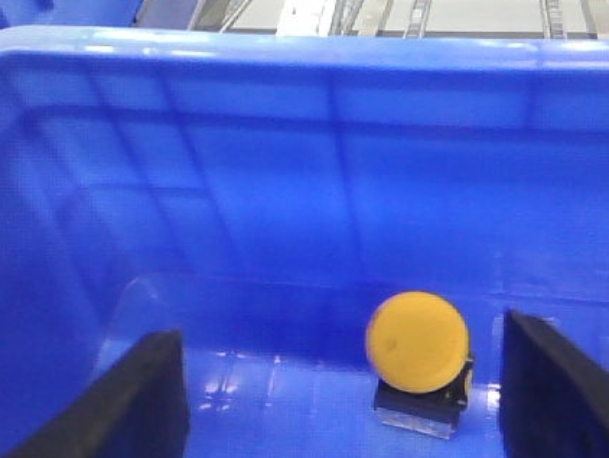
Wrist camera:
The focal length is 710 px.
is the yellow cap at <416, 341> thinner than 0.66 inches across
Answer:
no
